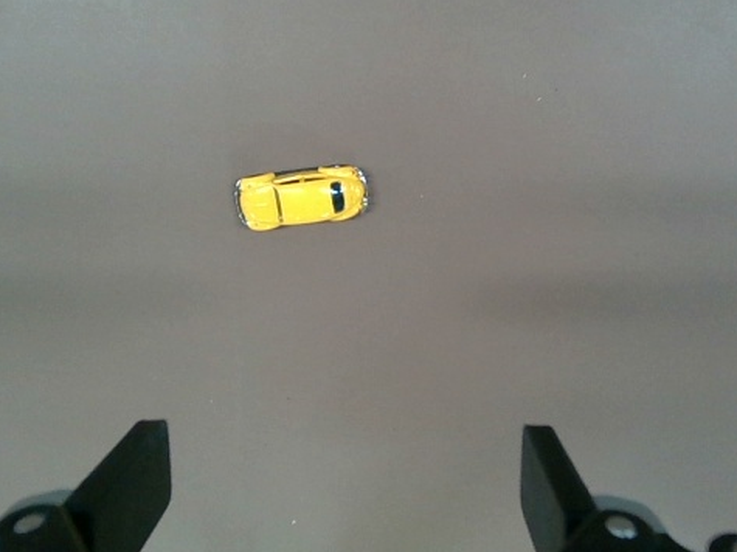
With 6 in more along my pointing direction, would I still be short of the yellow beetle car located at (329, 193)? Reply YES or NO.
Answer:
YES
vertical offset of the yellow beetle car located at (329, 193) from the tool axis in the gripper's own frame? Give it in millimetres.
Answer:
Up by 43 mm
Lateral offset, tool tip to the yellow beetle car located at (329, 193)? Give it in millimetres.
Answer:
Left by 35 mm
